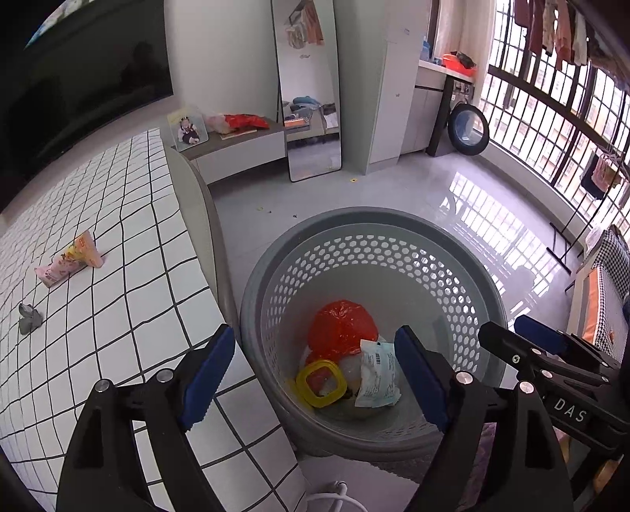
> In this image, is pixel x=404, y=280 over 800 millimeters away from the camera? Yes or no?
No
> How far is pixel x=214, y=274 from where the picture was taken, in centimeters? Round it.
19 centimeters
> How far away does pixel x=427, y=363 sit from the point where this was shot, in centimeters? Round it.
8 centimeters
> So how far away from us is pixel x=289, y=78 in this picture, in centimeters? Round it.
109 centimeters
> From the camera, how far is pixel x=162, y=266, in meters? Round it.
0.19 meters
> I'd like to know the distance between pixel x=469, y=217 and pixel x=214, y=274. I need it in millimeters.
1754 millimeters
